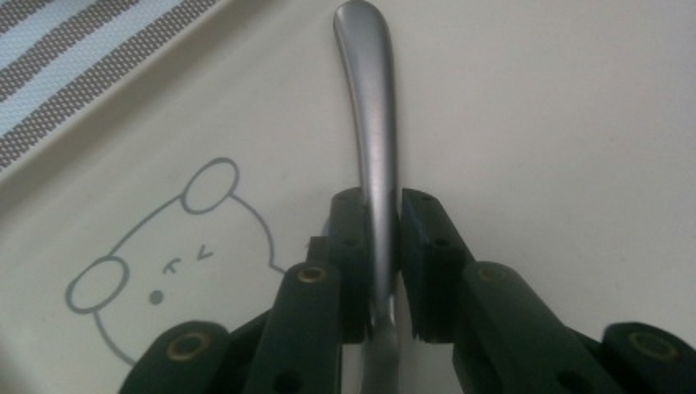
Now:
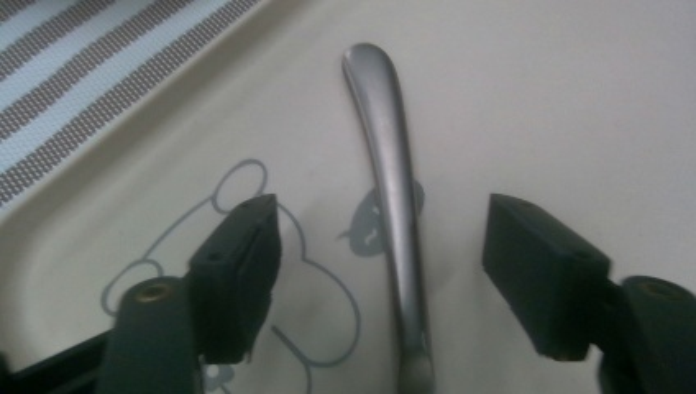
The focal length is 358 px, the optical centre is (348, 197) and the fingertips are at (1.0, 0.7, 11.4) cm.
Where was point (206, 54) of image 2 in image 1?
[191, 33]
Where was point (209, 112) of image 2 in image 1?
[183, 104]
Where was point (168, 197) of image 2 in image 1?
[136, 194]
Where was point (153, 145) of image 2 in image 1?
[123, 137]
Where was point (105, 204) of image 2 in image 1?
[73, 197]
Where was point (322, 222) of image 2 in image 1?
[292, 228]
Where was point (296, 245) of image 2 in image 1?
[264, 251]
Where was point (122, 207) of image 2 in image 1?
[89, 201]
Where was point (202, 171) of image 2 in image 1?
[173, 168]
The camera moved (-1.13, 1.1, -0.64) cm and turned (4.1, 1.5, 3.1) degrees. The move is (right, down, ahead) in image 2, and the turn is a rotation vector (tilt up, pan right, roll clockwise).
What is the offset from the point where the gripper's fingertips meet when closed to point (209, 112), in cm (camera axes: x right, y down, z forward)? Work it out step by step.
Match in image 1: (183, 104)
Lens distortion: small
With the camera's turn undone = (183, 104) rotated by (-4.1, -1.5, -3.1) degrees = (170, 139)
Parallax in x = 170 - 209 = -39 px
Pixels from centre = 170 - 348 = -178 px
Depth = (focal length * move right - pixels from centre * move ahead) / parallax = (358 * (-1.13) - (-178) * (-0.64)) / (-39) = (-404.54 - 113.92) / (-39) = -518.46 / (-39) = 13.3 cm
Right of the camera = (x - centre x) * depth / focal length = (209 - 348) * 13.3 / 358 = -5.2 cm
Down from the camera = (y - centre y) * depth / focal length = (112 - 197) * 13.3 / 358 = -3.2 cm
From the fingertips = (right, down, depth) - fingertips = (-5.2, -3.2, 13.3) - (1.0, 0.7, 11.4) = (-6.2, -3.9, 1.9) cm
Would closing now pinch that exact spot? no
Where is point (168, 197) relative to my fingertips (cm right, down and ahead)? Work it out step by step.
Match in image 1: (136, 194)
Lens distortion: small
With the camera's turn undone = (136, 194) rotated by (-4.1, -1.5, -3.1) degrees = (123, 232)
Parallax in x = 123 - 168 = -45 px
Pixels from centre = 123 - 348 = -225 px
Depth = (focal length * move right - pixels from centre * move ahead) / parallax = (358 * (-1.13) - (-225) * (-0.64)) / (-45) = (-404.54 - 144) / (-45) = -548.54 / (-45) = 12.2 cm
Right of the camera = (x - centre x) * depth / focal length = (168 - 348) * 12.2 / 358 = -6.1 cm
Down from the camera = (y - centre y) * depth / focal length = (197 - 197) * 12.2 / 358 = 0.0 cm
From the fingertips = (right, down, depth) - fingertips = (-6.1, 0.0, 12.2) - (1.0, 0.7, 11.4) = (-7.1, -0.7, 0.8) cm
Would closing now pinch that exact spot? no
